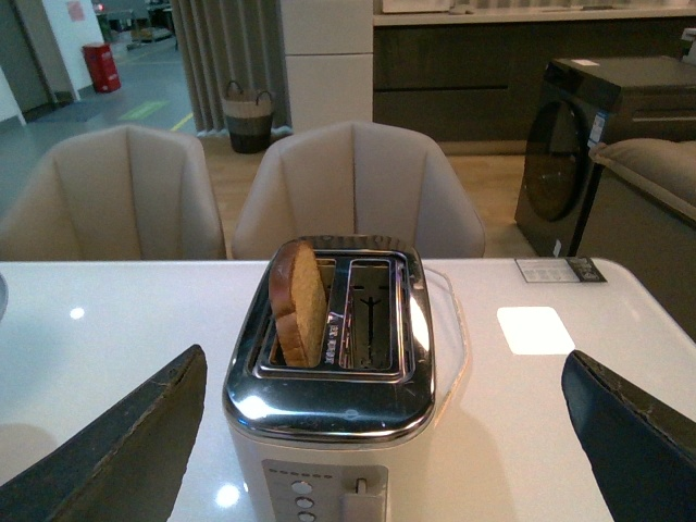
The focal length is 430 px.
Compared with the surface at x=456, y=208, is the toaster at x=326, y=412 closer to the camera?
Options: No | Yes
Yes
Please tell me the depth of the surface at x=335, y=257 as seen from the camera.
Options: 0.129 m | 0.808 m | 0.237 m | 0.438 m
0.438 m
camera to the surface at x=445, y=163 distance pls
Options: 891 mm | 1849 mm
891 mm
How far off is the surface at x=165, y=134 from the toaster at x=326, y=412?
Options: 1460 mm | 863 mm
863 mm
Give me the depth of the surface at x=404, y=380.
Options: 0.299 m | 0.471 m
0.299 m
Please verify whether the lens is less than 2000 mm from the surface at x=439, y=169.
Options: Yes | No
Yes
